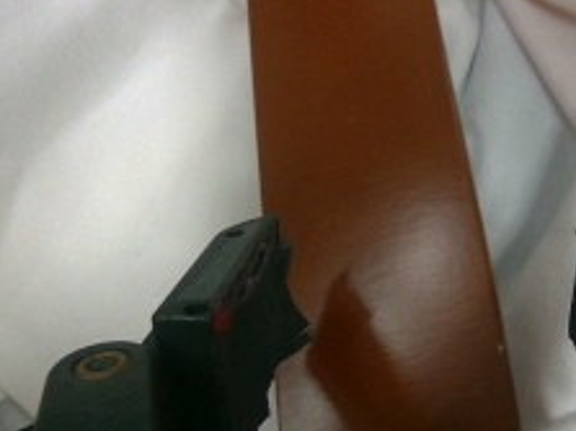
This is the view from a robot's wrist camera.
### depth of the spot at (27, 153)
approximately 20.9 cm

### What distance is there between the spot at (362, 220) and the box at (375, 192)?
approximately 0.7 cm

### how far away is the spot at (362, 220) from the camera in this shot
approximately 12.4 cm

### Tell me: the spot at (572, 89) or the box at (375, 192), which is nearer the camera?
the box at (375, 192)

